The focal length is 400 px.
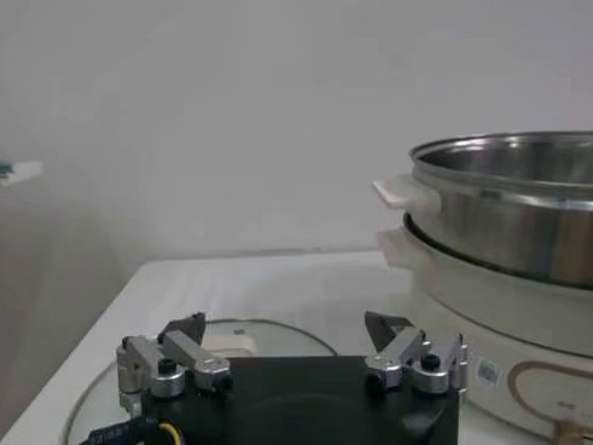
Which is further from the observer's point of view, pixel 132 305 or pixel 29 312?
pixel 29 312

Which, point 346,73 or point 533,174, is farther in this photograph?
point 346,73

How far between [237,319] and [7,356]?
24.92 inches

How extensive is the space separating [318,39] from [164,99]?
273 millimetres

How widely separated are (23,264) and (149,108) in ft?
1.34

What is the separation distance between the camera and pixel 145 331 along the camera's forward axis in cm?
52.7

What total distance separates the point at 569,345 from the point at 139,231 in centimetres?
65.8

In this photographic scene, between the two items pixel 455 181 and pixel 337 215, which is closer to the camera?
pixel 455 181

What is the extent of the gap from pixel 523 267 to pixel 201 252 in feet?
1.84

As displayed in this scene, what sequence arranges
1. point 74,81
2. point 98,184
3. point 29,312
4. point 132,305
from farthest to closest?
point 29,312 → point 98,184 → point 74,81 → point 132,305

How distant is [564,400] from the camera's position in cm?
31.4

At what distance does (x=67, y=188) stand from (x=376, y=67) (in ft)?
1.92

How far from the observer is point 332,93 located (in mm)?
675

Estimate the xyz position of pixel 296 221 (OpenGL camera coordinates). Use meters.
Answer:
(-0.002, 0.001, -0.737)

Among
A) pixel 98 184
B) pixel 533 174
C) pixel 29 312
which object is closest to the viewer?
pixel 533 174

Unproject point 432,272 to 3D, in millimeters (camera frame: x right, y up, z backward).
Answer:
(122, -45, -371)

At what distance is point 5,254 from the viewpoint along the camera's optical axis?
0.74 m

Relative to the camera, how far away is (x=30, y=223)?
2.358 ft

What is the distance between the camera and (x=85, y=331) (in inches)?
31.25

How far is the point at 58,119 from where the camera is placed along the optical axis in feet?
2.18

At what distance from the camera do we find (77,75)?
0.65m

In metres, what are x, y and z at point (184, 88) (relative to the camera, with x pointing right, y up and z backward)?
(-0.190, 0.225, -0.661)

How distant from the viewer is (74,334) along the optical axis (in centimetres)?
79.4
